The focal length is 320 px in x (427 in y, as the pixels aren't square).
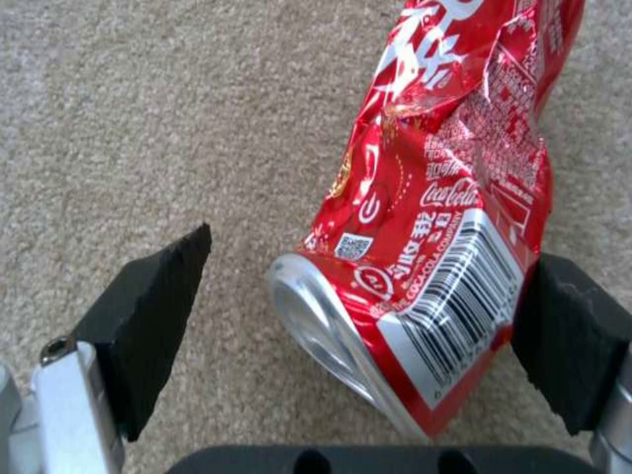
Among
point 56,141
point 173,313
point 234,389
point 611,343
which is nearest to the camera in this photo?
point 611,343

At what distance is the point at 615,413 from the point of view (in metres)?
0.072

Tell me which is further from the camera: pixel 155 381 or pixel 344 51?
pixel 344 51

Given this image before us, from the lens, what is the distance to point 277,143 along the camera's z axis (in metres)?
0.145

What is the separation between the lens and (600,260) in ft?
0.419

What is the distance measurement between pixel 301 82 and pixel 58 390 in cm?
12.6

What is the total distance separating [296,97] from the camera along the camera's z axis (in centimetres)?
15.0

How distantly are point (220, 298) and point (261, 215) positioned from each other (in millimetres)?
30

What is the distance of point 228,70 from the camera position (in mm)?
156

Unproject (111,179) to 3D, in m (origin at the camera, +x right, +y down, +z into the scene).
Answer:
(-0.093, -0.020, 0.145)

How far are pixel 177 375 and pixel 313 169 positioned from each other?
0.271 feet

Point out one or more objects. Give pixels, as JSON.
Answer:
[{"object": "crushed red can", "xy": [434, 218]}]

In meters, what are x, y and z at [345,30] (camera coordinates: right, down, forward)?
(0.014, -0.077, 0.158)

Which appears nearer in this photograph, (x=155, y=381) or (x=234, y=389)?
(x=155, y=381)

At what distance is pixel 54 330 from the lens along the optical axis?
0.130 metres

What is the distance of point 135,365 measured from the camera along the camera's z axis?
0.078m

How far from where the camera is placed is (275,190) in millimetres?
139

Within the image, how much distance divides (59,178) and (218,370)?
10.2 centimetres
